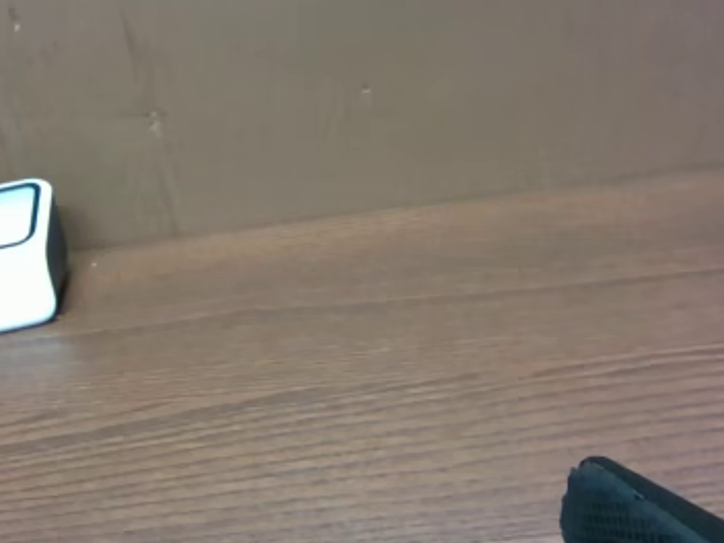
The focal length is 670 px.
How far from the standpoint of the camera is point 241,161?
0.610 metres

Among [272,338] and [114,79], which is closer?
[272,338]

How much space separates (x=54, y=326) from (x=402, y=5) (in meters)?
0.388

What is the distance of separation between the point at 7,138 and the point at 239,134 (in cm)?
22.3

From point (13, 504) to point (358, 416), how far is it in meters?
0.198

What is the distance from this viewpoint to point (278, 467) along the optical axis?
1.170 feet

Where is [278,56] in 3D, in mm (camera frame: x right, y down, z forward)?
(-73, -186, 568)

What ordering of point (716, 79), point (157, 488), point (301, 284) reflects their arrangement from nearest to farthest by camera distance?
point (157, 488) < point (301, 284) < point (716, 79)

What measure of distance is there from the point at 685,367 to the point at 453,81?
0.991 feet

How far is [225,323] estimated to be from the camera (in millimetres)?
487

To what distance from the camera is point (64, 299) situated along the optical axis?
0.547 metres

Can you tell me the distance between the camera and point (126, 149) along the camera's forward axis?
1.956ft

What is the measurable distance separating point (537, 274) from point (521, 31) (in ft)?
0.694

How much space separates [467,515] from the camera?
1.057 ft

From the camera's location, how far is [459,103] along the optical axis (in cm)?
59.9

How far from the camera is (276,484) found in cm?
34.7

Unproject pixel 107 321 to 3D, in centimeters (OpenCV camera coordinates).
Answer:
(-20.1, 4.1, 50.8)

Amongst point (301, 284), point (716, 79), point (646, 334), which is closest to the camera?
point (646, 334)

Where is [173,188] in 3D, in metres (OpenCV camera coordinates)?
(-0.180, -0.080, 0.617)

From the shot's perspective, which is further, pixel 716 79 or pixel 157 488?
pixel 716 79

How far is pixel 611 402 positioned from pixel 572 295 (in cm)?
11.0

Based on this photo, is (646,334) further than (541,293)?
No

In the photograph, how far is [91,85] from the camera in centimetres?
56.6
